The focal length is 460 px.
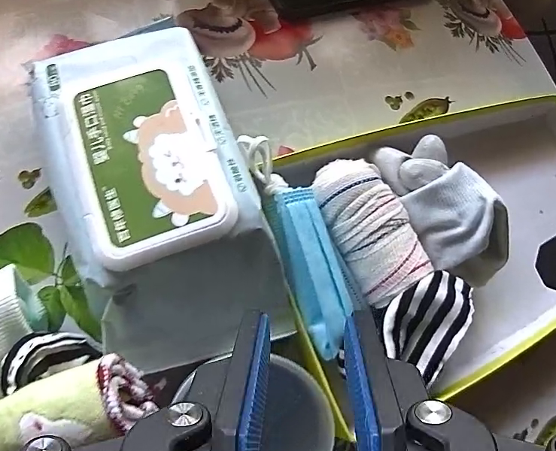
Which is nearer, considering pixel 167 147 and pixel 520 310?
pixel 167 147

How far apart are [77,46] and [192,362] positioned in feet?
0.718

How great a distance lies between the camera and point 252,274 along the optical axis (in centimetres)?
21.3

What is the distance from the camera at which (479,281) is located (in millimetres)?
260

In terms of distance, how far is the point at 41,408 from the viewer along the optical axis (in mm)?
156

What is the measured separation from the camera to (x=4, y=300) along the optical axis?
186 mm

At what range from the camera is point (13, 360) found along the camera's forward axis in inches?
7.08

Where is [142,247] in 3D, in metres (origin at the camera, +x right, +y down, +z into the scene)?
(-0.055, 0.009, 0.184)

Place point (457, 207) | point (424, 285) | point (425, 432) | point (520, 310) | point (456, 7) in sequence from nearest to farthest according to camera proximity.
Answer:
point (425, 432)
point (424, 285)
point (457, 207)
point (520, 310)
point (456, 7)

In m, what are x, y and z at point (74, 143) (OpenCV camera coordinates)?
(-0.093, -0.036, 0.193)

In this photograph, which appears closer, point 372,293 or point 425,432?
point 425,432

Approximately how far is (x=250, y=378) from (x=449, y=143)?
267mm

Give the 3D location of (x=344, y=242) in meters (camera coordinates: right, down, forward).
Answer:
(0.035, 0.009, 0.240)

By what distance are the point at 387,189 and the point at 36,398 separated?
0.199 m

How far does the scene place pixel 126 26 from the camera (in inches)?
11.42

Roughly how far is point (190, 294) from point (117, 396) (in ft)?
0.198

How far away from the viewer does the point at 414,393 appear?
0.089m

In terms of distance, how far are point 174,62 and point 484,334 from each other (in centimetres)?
24.8

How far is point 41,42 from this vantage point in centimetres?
27.3

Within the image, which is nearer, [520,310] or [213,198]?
[213,198]

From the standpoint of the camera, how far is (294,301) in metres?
0.224

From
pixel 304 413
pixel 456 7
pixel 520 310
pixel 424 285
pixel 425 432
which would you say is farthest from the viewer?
pixel 456 7

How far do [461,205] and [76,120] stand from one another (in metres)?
0.207
